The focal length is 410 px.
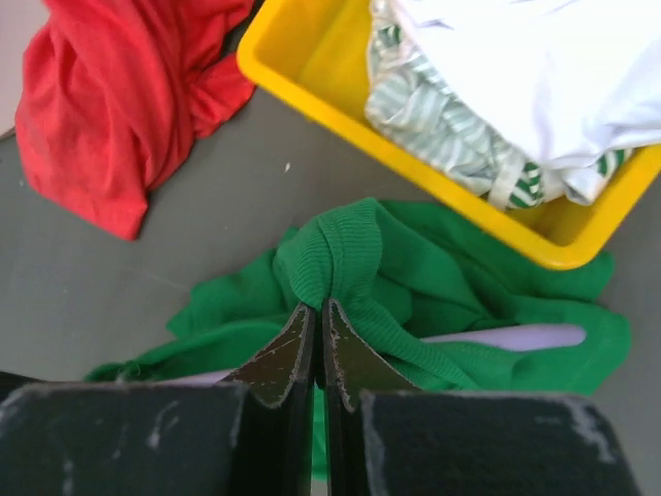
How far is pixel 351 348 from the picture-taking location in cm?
9.6

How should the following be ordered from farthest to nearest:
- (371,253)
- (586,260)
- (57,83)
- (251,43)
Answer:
(57,83)
(251,43)
(586,260)
(371,253)

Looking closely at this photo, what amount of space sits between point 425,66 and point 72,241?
1.109 ft

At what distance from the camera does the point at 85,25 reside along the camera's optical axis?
261 millimetres

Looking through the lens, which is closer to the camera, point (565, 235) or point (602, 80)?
point (602, 80)

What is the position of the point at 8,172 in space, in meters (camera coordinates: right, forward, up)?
(-0.318, 0.395, 0.078)

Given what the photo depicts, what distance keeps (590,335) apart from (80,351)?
15.74 inches

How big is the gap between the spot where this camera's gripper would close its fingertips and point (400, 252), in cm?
10.9

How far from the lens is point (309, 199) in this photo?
312 millimetres

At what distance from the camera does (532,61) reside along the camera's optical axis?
195mm

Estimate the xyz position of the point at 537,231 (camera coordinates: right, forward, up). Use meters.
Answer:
(0.135, 0.261, 0.013)

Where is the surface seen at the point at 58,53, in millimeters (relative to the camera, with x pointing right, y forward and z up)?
(-192, 282, 140)

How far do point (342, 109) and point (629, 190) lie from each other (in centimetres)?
19.2

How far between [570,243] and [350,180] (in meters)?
0.153

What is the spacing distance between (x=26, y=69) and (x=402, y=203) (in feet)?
0.964

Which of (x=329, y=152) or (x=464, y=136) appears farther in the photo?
(x=329, y=152)

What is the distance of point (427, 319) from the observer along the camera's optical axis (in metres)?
0.248

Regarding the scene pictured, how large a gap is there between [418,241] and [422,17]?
12.9 cm

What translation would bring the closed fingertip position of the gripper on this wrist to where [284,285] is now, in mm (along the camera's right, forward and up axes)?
(-28, 128, -3)

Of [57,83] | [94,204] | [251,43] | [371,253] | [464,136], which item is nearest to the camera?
[371,253]

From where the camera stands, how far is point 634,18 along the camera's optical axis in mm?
171

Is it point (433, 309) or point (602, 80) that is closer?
point (602, 80)

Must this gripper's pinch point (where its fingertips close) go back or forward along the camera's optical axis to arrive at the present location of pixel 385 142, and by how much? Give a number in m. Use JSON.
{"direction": "forward", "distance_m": 0.086}

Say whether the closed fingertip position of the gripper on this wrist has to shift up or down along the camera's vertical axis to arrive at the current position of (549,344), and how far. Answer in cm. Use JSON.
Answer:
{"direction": "down", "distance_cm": 3.3}

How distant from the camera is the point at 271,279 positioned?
0.284 meters

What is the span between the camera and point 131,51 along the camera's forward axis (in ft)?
0.891

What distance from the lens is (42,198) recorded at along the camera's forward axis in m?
0.382
